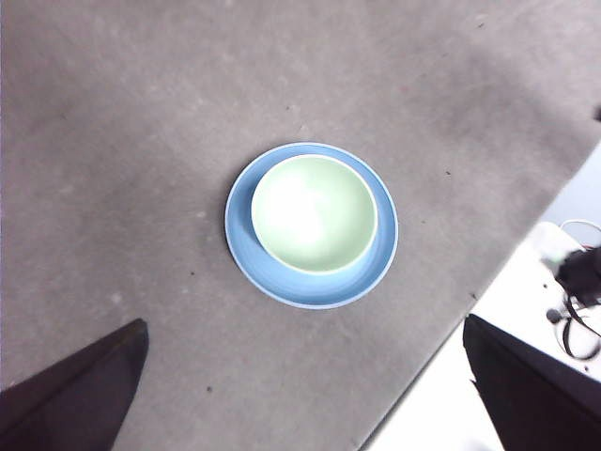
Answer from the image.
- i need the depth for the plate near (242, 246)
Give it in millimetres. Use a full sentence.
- Relative to the camera, the plate near (242, 246) sits at a depth of 479 mm.
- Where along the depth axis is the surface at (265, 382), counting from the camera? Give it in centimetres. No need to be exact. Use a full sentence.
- The distance from the camera to the surface at (265, 382) is 45 cm.
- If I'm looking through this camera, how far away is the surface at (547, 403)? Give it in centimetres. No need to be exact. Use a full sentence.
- The surface at (547, 403) appears at a camera distance of 8 cm.
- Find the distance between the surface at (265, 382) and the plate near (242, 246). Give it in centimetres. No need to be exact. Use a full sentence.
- The direct distance between the surface at (265, 382) and the plate near (242, 246) works out to 15 cm.
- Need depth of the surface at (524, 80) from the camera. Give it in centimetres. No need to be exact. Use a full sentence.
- Relative to the camera, the surface at (524, 80) sits at a depth of 63 cm.
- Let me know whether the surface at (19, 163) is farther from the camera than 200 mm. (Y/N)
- Y.
